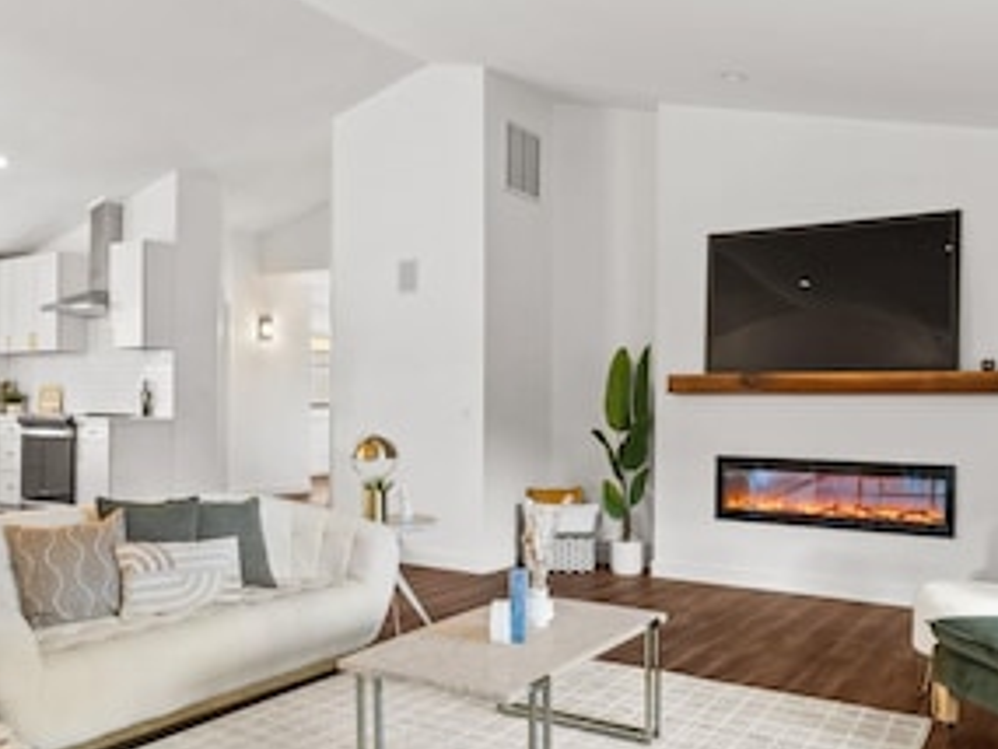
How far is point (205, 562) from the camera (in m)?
3.85
